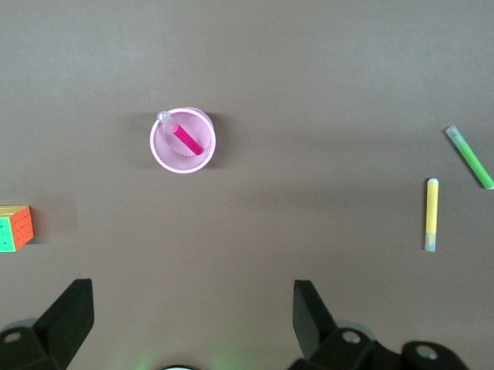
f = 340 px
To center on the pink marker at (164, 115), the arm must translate left.
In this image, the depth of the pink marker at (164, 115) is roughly 45 cm.
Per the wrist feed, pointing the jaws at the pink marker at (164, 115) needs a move up.
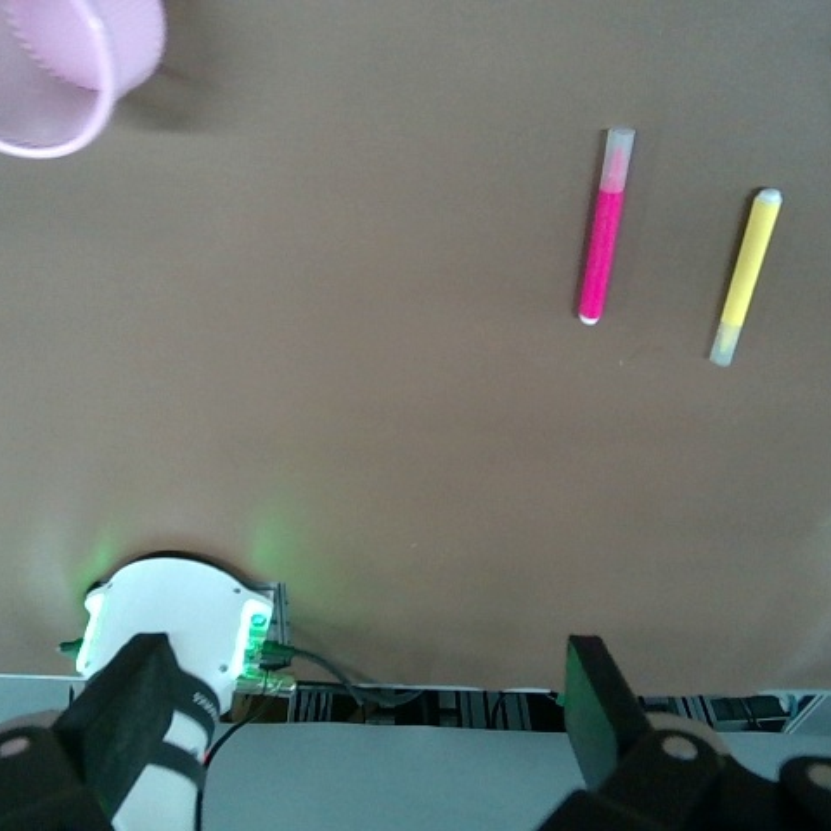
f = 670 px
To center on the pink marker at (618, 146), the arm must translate right.
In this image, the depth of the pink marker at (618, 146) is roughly 40 cm.
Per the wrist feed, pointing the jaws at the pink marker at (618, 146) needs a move up.
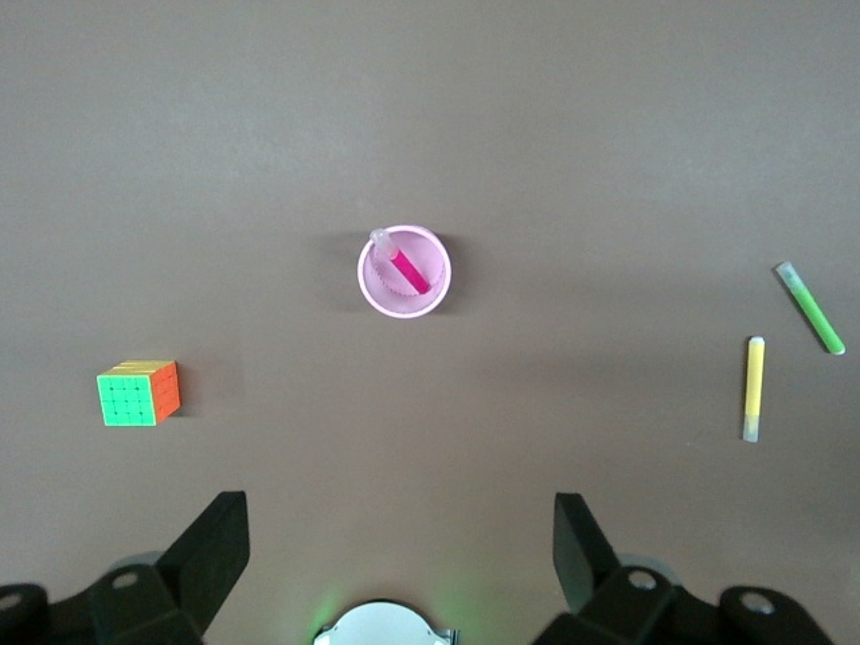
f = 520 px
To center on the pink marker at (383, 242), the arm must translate left.
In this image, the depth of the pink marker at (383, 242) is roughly 49 cm.
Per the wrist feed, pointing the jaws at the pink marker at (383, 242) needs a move up.
